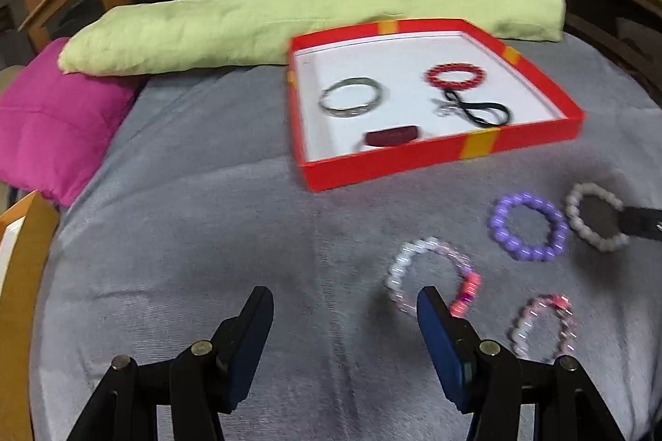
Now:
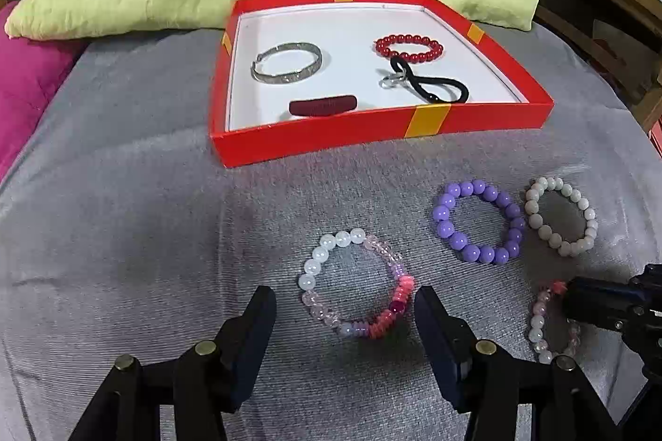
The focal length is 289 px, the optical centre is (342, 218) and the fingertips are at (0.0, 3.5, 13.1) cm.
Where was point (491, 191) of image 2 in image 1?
[536, 200]
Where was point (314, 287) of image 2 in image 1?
[401, 286]
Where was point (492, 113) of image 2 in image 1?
[533, 131]
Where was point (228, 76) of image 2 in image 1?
[300, 111]
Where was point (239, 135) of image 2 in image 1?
[325, 163]
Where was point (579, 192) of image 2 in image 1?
[614, 195]
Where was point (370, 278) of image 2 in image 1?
[444, 277]
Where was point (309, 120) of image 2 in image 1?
[382, 150]
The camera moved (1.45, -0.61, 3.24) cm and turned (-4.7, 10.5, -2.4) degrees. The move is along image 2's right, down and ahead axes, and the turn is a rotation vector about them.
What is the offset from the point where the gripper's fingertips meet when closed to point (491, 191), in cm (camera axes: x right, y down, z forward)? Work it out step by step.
Match in image 1: (536, 200)
Lens distortion: too large to triangulate
Estimated depth ≈ 15.5 cm
Right of the camera ≈ 8.8 cm
Down from the camera ≈ -1.6 cm
From the fingertips = (right, down, depth) - fingertips = (8.8, -1.6, 15.5) - (0.0, 3.5, 13.1) = (8.8, -5.1, 2.4) cm
If I closed now, would that point be between the fingertips? no
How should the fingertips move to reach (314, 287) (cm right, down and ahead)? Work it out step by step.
Match in image 1: (401, 286)
Lens distortion: too large to triangulate
Estimated depth ≈ 13.2 cm
Right of the camera = (x - centre x) * depth / focal length = (314 - 342) * 13.2 / 289 = -1.3 cm
Down from the camera = (y - centre y) * depth / focal length = (287 - 218) * 13.2 / 289 = 3.2 cm
From the fingertips = (right, down, depth) - fingertips = (-1.3, 3.2, 13.2) - (0.0, 3.5, 13.1) = (-1.3, -0.3, 0.1) cm
If I closed now, would that point be between the fingertips? yes
